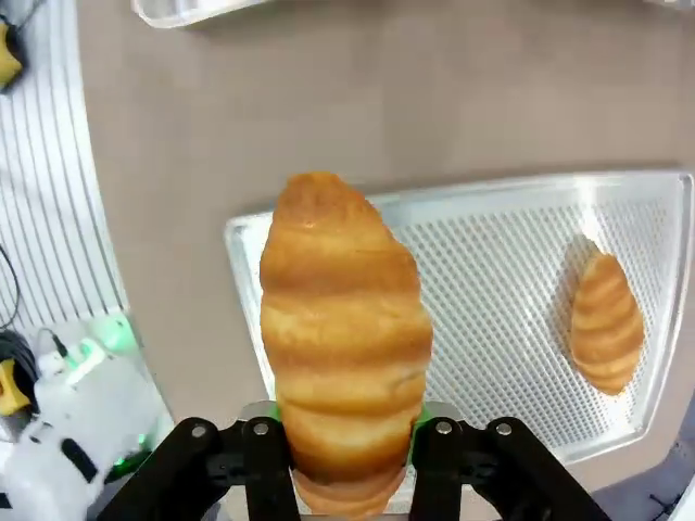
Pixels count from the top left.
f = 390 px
The perforated tray @ x=489, y=282 has a depth from the camera of 29cm.
The photo places the croissant @ x=345, y=338 at a depth of 10cm.
Looking through the camera, the point at x=369, y=409 is about 10cm away.
Depth-wise, of the point at x=462, y=33 and the point at x=337, y=404, the nearer is the point at x=337, y=404.
The vector from the croissant @ x=345, y=338 to the perforated tray @ x=489, y=282 has a length of 23cm.
Between the point at x=543, y=55 and the point at x=60, y=217, the nearer to the camera turns out to be the point at x=543, y=55.
The distance between the lens and the point at x=388, y=152 is 27cm.
